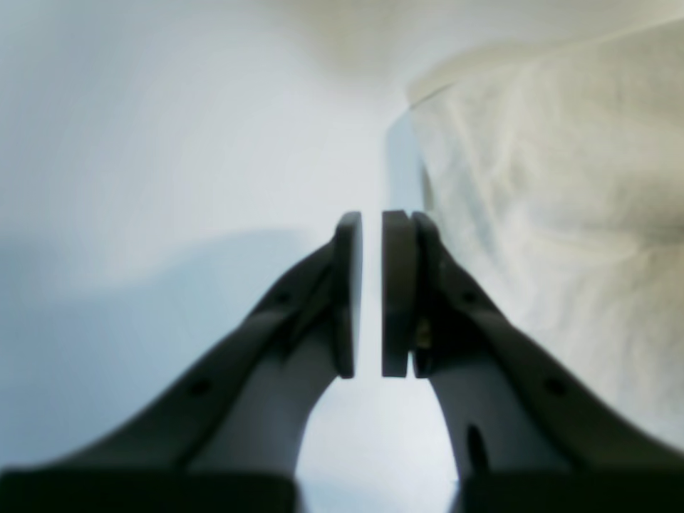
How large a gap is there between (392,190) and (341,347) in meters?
0.08

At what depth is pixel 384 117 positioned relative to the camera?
14.7cm

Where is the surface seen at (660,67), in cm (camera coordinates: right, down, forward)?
(11.1, -6.6, 12.4)

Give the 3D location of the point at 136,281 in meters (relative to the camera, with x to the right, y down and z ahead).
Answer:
(-0.095, 0.012, 0.191)

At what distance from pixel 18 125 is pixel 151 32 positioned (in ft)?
0.25

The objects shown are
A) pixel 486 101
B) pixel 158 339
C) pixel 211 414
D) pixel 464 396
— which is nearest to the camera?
pixel 211 414

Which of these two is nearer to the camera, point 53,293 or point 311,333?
point 311,333

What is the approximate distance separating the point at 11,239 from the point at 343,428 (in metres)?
0.18

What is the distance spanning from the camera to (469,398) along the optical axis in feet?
0.26

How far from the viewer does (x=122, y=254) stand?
7.40 inches

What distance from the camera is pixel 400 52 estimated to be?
0.14 m

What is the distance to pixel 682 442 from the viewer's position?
0.528 feet

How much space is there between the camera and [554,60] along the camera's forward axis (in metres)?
0.13

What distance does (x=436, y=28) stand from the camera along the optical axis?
0.443 feet

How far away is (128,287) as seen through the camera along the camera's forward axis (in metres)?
0.19

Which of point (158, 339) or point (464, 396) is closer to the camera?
point (464, 396)

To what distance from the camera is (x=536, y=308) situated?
0.16 metres

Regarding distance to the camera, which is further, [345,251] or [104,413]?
[104,413]

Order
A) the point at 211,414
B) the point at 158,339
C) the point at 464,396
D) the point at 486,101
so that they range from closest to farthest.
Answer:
the point at 211,414 < the point at 464,396 < the point at 486,101 < the point at 158,339

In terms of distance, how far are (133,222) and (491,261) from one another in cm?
15.7

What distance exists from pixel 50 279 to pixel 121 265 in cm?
4.0

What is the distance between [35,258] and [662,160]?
0.27 meters

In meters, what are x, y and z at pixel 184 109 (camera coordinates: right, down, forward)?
(-0.062, -0.059, 0.162)
